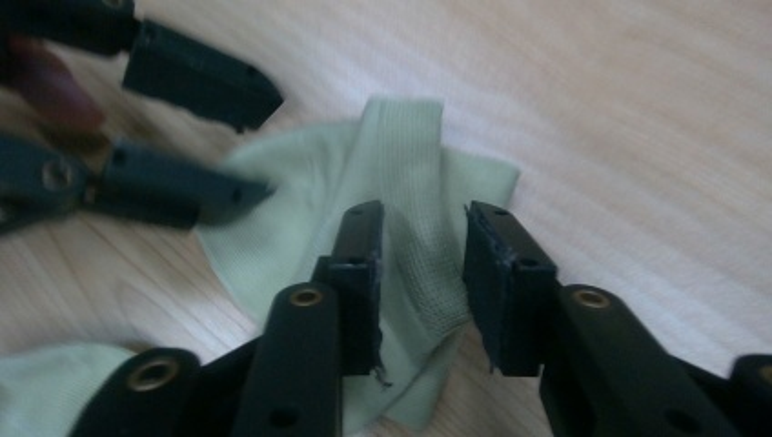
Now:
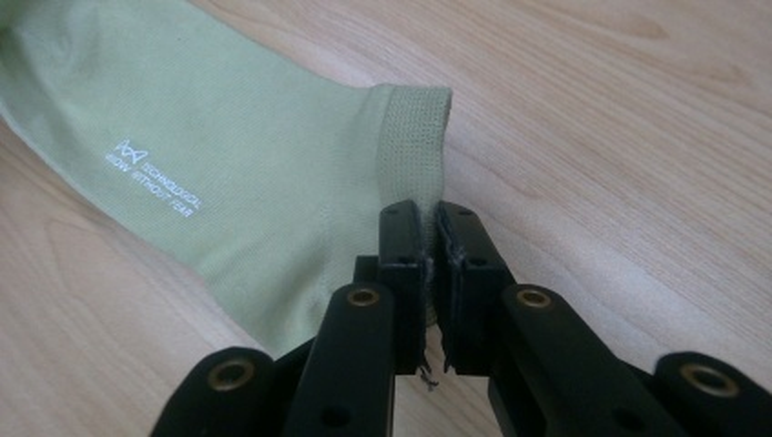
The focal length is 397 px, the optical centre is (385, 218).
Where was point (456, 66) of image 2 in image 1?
out of view
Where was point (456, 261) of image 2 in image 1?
on the gripper
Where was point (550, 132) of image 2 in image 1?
out of view
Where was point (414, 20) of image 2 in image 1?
[734, 133]
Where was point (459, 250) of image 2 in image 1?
on the gripper
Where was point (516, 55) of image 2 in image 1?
out of view
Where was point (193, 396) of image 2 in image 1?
on the gripper
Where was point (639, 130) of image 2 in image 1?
out of view
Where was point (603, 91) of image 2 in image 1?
out of view
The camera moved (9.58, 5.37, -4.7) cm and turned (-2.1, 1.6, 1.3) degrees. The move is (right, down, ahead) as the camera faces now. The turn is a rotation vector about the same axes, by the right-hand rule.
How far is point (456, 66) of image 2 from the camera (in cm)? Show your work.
Same point in image 1: out of view, so can't triangulate
Depth ≈ 16.9 cm
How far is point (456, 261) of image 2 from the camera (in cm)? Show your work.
Same point in image 1: it moves with the camera, so can't triangulate
Depth ≈ 8.0 cm
